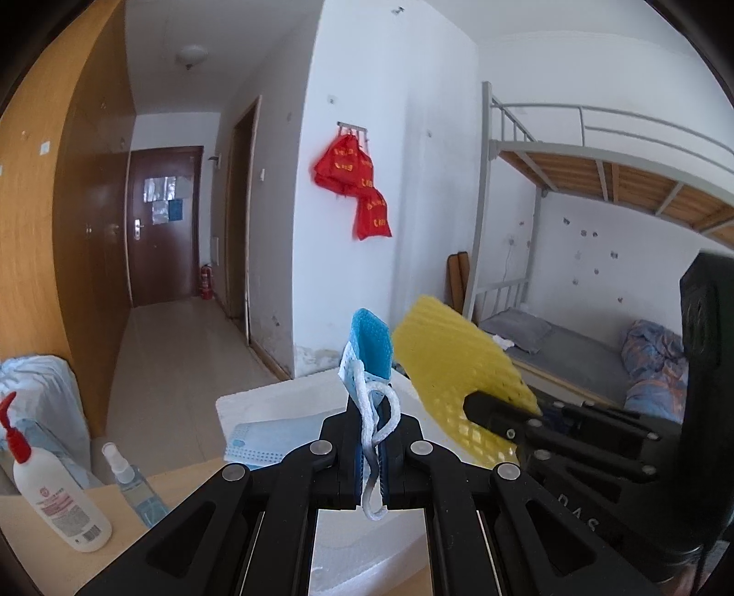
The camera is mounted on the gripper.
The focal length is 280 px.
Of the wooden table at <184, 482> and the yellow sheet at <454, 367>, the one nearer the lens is the yellow sheet.
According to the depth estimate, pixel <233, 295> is 2.532 m from the camera.
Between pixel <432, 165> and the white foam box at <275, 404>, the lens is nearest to the white foam box at <275, 404>.
